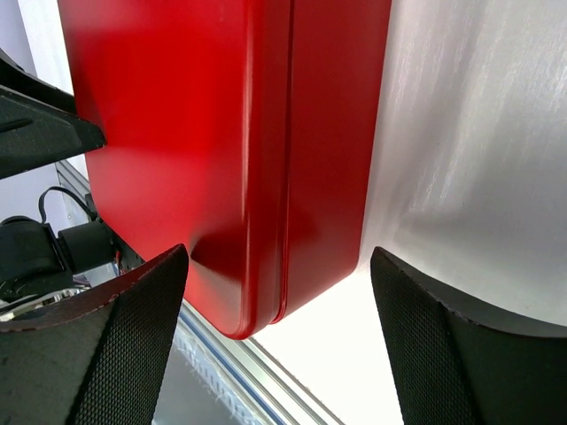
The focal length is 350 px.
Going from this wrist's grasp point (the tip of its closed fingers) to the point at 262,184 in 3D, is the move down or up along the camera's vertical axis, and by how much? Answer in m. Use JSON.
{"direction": "up", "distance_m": 0.027}

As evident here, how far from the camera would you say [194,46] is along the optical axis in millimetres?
112

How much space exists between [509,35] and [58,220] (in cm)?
82.7

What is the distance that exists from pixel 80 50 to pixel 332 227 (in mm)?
172

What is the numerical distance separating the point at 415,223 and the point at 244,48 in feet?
0.325

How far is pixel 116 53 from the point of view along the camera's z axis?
15.7cm

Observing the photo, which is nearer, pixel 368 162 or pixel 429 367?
pixel 429 367

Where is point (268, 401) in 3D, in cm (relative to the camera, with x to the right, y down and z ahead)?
(-1.4, 16.3, 29.7)

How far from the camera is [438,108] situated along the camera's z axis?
0.419ft

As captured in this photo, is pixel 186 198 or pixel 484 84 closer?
pixel 484 84

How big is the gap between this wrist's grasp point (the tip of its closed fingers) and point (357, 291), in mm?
59

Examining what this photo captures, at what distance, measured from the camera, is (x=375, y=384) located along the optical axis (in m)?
0.194

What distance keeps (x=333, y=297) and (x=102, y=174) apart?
6.34 inches

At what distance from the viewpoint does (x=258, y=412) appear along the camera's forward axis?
1.039 feet

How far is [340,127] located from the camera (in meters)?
0.130

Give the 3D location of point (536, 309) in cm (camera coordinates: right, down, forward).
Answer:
(9.0, 3.5, 12.3)

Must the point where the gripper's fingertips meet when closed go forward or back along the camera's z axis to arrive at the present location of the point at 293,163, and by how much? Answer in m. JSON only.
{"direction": "back", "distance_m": 0.031}

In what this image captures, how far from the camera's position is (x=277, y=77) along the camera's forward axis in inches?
4.02

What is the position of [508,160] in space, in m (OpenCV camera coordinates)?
(0.075, -0.017, 0.116)

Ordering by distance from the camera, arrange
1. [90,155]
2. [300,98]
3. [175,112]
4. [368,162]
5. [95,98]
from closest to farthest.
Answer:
1. [300,98]
2. [175,112]
3. [368,162]
4. [95,98]
5. [90,155]

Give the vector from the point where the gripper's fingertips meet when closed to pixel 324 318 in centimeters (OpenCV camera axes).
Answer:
(2.7, 4.7, 6.1)

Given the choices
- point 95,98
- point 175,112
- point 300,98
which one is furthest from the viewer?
point 95,98

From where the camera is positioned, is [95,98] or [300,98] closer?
[300,98]

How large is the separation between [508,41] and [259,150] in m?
0.085

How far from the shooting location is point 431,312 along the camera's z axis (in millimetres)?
89

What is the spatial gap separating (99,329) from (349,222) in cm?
10.9

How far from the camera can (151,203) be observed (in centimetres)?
16.9
